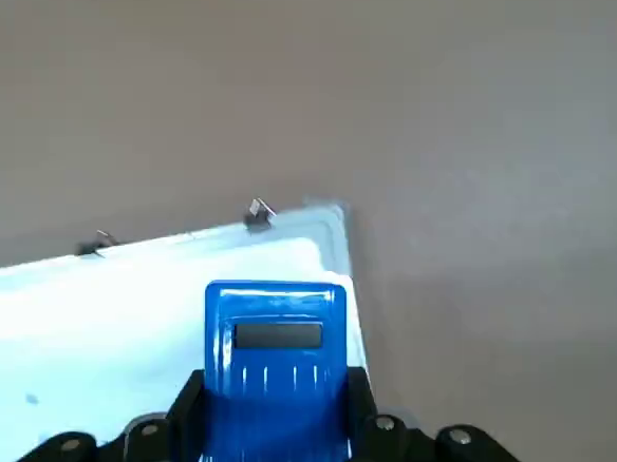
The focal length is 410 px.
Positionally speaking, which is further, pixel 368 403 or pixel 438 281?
pixel 438 281

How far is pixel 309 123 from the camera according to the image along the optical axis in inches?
11.20

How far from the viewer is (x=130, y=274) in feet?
0.89

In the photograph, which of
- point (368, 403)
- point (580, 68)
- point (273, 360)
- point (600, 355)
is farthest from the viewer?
point (580, 68)

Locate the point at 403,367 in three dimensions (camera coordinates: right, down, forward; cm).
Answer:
(6.0, 8.7, 25.8)

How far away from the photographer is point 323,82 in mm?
288

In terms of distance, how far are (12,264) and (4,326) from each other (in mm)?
44

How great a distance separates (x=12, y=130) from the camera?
0.30 m

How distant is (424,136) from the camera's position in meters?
0.28

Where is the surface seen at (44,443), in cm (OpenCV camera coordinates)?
(-6.5, 5.3, 9.9)

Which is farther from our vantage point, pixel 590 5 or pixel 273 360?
pixel 590 5

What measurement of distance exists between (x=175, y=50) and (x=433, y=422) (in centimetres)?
31.2

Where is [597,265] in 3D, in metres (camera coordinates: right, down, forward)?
(0.180, 0.022, 0.255)

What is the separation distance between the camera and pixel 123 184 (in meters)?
0.29

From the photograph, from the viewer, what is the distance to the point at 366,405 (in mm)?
116

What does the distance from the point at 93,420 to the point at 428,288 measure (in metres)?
0.23

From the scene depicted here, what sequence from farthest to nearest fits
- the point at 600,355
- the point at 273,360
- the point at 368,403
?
the point at 600,355 > the point at 273,360 > the point at 368,403

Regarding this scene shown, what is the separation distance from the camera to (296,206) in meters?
0.28

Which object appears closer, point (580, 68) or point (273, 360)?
point (273, 360)

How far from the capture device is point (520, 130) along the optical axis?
0.27 meters

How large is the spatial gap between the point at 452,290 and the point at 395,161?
0.302 feet

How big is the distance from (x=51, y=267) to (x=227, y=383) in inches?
8.04

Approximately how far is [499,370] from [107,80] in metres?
0.34
